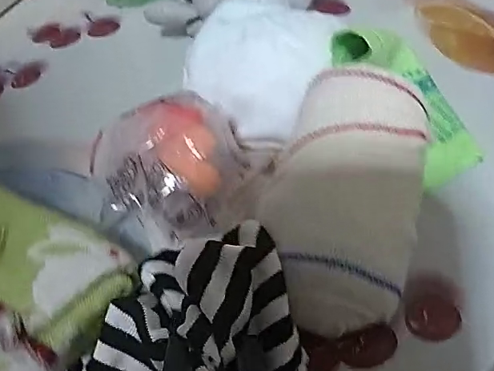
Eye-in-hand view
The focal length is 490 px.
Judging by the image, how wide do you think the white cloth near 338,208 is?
45 millimeters
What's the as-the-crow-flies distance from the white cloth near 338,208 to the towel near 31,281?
90 millimeters
